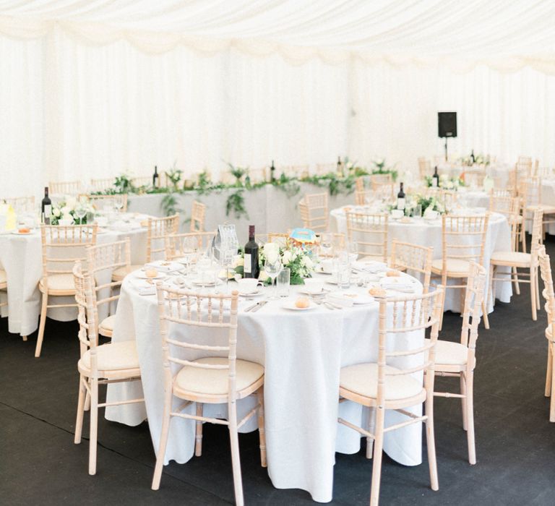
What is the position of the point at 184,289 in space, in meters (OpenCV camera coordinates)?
(-0.52, 0.20, 4.08)

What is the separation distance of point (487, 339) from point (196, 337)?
3.11 meters

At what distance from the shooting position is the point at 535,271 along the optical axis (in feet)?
22.4

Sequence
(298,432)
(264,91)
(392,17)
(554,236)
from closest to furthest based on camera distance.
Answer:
(298,432) < (392,17) < (554,236) < (264,91)

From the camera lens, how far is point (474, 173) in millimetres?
12070

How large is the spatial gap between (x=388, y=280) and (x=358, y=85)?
10852mm

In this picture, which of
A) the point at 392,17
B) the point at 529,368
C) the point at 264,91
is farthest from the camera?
the point at 264,91

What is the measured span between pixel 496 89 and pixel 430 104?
162cm

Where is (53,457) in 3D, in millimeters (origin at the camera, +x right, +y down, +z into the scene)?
(-1221, 1115, 3959)

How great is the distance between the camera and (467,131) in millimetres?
16375

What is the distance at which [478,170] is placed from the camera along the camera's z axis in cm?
1254

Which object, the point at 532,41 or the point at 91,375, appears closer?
the point at 91,375

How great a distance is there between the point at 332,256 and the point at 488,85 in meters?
12.8

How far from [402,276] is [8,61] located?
7604 mm

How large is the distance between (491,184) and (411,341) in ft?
16.8

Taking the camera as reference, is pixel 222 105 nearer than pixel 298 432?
No

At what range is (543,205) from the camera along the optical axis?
1066 centimetres

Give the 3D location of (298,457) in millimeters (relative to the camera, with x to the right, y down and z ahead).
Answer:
(106, 1018, 3627)

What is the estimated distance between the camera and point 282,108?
533 inches

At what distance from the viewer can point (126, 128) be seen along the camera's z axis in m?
11.5

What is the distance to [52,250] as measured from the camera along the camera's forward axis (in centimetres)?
609

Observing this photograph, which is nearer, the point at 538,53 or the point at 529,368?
the point at 529,368

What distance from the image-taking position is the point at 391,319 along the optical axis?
3.85m
